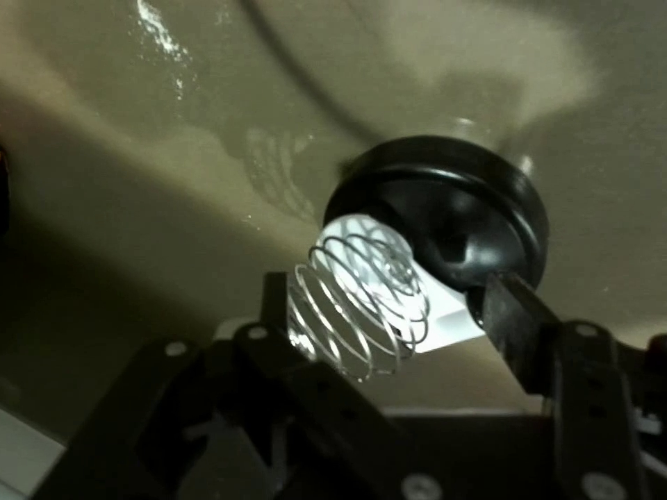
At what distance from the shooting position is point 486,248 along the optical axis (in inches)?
7.91

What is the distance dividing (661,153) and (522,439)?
0.136 m

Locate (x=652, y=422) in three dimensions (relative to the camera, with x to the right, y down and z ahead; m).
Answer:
(0.072, 0.039, 0.120)

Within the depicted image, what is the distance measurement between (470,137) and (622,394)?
12.6cm

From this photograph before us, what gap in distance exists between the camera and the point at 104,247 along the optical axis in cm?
35.1

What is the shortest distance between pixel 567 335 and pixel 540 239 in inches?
3.26

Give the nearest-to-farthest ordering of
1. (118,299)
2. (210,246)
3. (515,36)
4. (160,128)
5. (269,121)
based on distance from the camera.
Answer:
(515,36), (269,121), (160,128), (210,246), (118,299)

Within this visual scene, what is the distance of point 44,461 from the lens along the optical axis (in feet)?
1.123

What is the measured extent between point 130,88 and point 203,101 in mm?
42

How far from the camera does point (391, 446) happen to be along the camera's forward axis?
0.077 m

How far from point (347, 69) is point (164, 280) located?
0.218m

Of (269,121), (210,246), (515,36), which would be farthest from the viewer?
(210,246)

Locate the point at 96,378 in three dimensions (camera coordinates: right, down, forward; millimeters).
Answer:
(-183, 100, 382)

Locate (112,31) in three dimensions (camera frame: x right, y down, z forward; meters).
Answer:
(-0.101, -0.100, 0.226)

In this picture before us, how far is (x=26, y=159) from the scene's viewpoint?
1.036ft

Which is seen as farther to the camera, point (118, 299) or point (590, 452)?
point (118, 299)

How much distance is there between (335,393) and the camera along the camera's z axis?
0.093 metres

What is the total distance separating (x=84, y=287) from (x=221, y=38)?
0.271 metres

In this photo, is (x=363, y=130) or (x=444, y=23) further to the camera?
(x=363, y=130)

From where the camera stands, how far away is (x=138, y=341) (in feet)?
1.328

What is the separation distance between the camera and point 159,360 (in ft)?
0.351

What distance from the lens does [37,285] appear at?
1.318 ft
